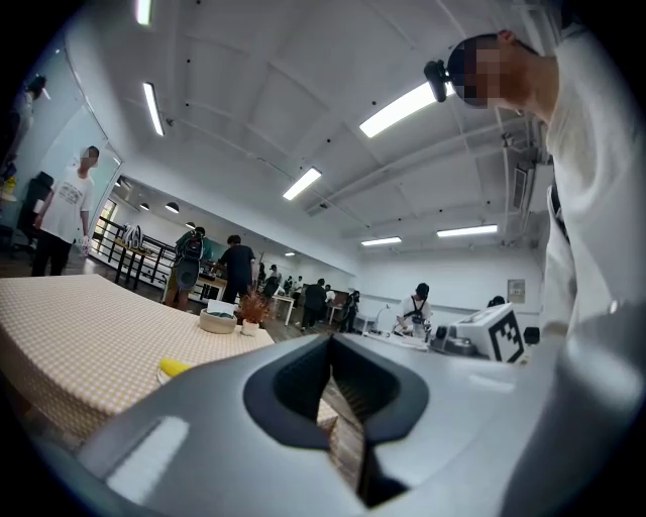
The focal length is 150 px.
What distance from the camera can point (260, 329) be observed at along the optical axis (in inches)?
36.56

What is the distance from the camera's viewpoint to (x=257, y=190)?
3711mm

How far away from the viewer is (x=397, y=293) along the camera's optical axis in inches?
181.20

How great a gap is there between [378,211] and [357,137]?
6.413 ft

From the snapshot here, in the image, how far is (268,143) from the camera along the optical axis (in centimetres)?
264.2

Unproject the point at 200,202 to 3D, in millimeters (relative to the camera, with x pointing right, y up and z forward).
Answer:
(-3012, 1320, 2883)

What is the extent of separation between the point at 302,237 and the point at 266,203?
143.8 cm

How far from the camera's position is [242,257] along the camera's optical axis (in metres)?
2.421

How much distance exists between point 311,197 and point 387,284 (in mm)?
3708

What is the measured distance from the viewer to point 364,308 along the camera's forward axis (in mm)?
5274

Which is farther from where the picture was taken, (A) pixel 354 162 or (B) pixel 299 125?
(A) pixel 354 162

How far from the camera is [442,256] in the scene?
3877 mm

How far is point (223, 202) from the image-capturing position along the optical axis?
10.580 ft

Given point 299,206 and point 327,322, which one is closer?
point 299,206

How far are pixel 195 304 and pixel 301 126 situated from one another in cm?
416.1

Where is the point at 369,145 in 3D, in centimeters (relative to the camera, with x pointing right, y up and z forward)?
(73.6, 191.2, 219.6)

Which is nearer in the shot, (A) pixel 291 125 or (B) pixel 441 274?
(A) pixel 291 125
